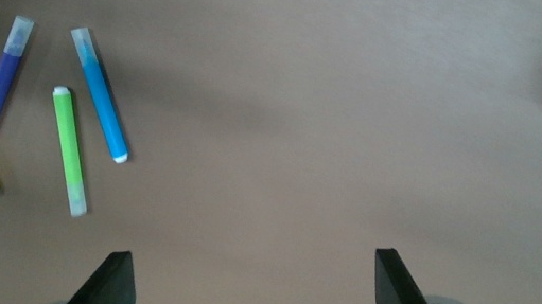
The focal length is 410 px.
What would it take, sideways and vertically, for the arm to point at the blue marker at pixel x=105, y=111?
Left by 15.4 centimetres; up by 3.0 centimetres

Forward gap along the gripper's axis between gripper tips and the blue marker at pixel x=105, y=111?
23.2 centimetres

